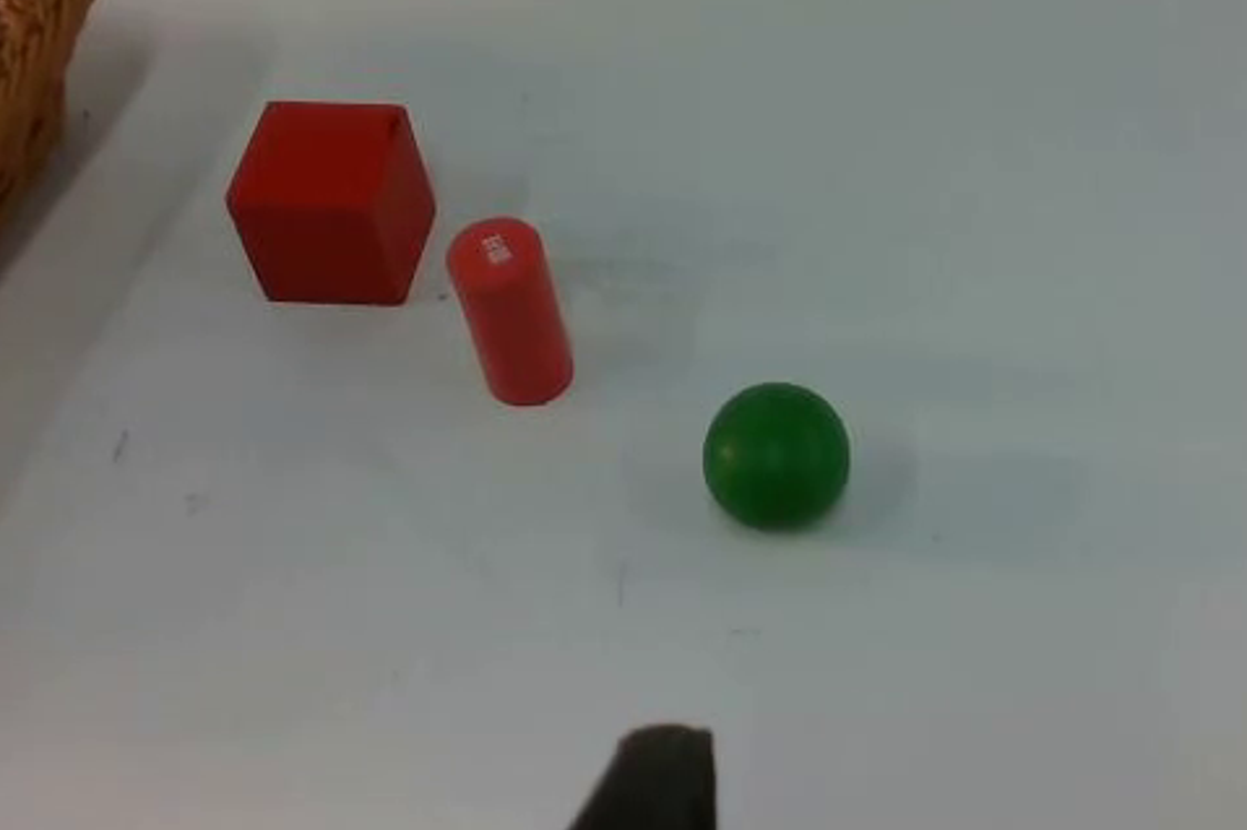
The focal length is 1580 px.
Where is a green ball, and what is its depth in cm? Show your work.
Position in the image: (777, 456)
Endpoints: (777, 383), (777, 532)
Size in the image = 532 - 383 = 149 px
Real size ~ 4.4 cm
Distance from the camera = focal length * real size / size in the image = 1580 * 4.4 / 149 = 46.7 cm
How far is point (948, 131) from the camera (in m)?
0.59
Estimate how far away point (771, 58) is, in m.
0.63
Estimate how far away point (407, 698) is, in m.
0.45
